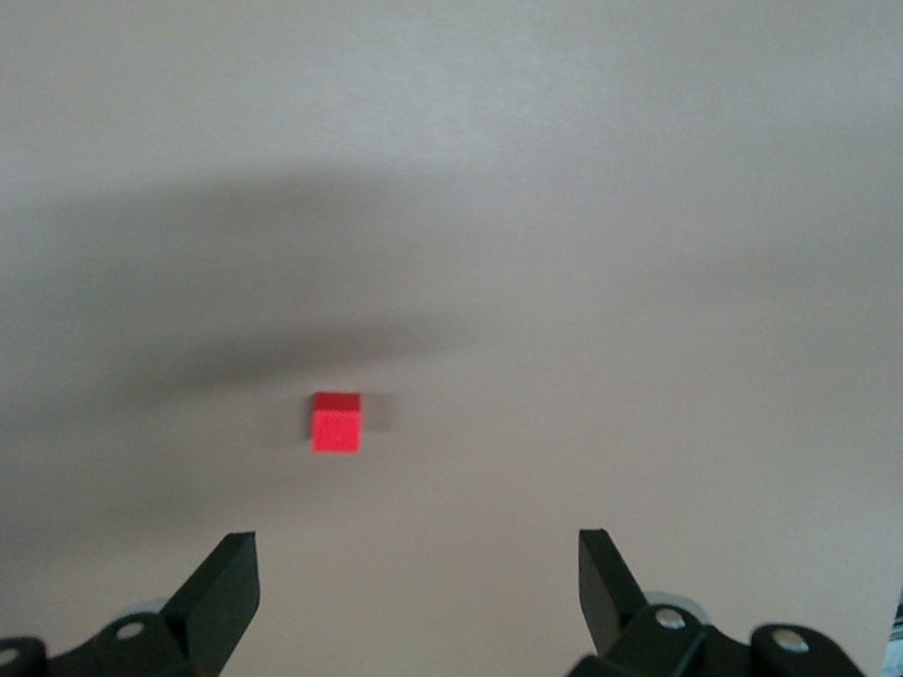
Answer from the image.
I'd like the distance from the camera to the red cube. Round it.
Around 41 centimeters
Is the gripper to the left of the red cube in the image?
No
